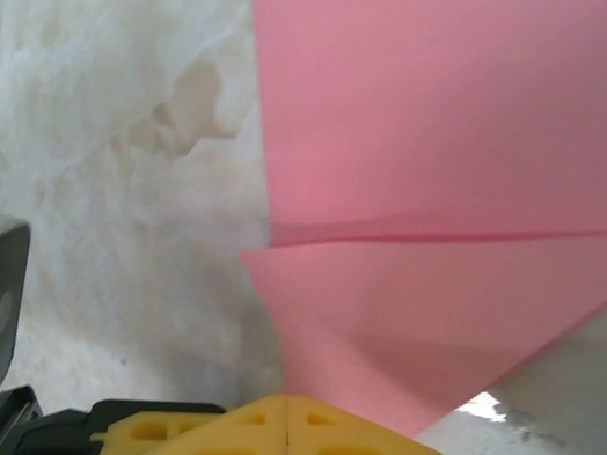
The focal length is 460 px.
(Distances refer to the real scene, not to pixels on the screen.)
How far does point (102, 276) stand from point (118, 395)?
0.060m

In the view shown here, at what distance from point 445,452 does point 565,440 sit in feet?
0.089

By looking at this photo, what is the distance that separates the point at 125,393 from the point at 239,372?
0.091 m

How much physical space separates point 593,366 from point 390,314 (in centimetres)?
4.2

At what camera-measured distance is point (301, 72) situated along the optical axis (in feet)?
0.388

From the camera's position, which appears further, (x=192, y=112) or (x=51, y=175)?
(x=51, y=175)

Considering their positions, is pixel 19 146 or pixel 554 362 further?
pixel 19 146

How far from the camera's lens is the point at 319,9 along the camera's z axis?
0.112 metres

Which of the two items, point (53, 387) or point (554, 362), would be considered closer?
point (554, 362)

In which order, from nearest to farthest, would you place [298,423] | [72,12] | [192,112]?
[298,423], [192,112], [72,12]

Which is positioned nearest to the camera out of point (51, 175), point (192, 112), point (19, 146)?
point (192, 112)

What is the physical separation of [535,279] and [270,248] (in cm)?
7.1

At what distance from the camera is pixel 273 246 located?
0.133 meters

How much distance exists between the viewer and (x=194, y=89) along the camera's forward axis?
147 millimetres

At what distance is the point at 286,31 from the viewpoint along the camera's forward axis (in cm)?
11.9

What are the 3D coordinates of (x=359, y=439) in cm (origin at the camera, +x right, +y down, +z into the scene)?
(0.9, 3.3, 7.1)

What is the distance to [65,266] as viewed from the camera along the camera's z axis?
0.777 feet

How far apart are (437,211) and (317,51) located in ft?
0.162

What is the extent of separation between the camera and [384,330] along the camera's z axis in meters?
0.112

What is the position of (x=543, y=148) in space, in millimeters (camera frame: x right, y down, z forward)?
(44, -14, 85)

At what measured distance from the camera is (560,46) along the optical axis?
0.267ft

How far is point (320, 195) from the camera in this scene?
119 mm

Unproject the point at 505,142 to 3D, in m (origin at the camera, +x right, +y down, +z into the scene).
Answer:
(0.039, -0.016, 0.089)
